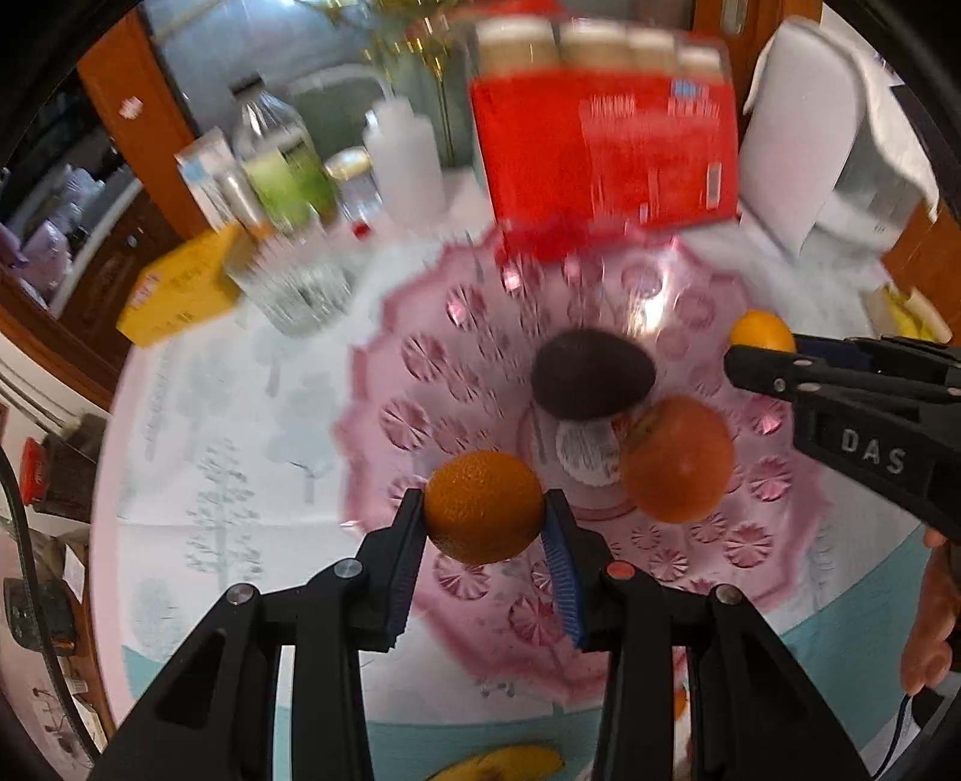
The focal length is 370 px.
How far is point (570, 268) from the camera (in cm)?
23.4
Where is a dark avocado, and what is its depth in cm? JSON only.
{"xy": [588, 372], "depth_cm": 19.3}
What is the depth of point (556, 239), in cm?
22.5
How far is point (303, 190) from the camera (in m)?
0.286
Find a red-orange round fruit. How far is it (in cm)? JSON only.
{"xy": [679, 451], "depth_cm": 15.5}
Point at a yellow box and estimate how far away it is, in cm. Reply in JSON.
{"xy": [185, 288], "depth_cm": 27.4}
